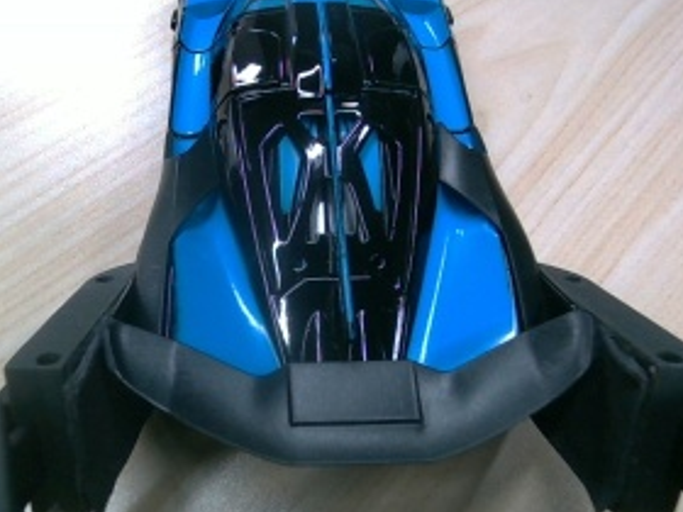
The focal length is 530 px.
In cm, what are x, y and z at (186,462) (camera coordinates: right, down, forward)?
(-2.8, 3.8, 9.4)

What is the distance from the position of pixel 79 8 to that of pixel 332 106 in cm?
11.9

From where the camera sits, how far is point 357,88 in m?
0.088

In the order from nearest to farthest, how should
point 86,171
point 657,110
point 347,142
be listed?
1. point 347,142
2. point 86,171
3. point 657,110

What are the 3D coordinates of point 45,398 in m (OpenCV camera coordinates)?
(-0.035, 0.017, 0.059)

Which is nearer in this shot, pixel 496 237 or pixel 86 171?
pixel 496 237

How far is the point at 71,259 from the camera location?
11.2 centimetres

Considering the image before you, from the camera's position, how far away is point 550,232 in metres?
0.129

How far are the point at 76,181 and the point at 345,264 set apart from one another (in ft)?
0.269

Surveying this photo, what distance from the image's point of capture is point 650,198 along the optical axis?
0.138 m

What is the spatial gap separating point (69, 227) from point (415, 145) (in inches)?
3.18

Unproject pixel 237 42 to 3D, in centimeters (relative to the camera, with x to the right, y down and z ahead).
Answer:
(-1.9, -3.8, 9.3)

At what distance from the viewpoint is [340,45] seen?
91 millimetres

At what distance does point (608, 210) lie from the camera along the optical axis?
134mm

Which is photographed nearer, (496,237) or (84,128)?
(496,237)

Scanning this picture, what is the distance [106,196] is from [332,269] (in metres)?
0.073

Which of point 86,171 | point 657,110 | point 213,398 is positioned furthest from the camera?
point 657,110

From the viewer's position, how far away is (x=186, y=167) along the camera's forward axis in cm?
8.5

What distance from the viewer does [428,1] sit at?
12.7cm

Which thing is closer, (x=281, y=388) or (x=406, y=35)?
(x=281, y=388)

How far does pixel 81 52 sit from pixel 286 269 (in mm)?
115

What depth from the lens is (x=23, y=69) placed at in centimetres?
14.1

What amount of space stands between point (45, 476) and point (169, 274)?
3.1 centimetres
